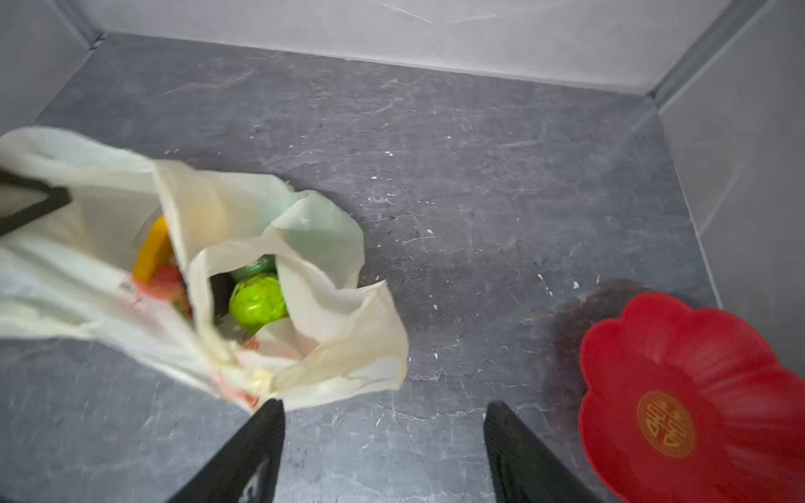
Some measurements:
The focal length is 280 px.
<question>If the bumpy green ball at (x=258, y=306) were moved farther out on its current side of the gripper, which way would it go in the image, left or right?</question>
<answer>left</answer>
<question>If this photo were flipped top to bottom, which half would the part of the plastic bag at (x=63, y=289) appear in, left or right?</question>
<answer>left</answer>
<question>If this photo were rotated 90 degrees counterclockwise, would the bumpy green ball at (x=258, y=306) end up nearer the bottom or top?</question>
<answer>bottom</answer>
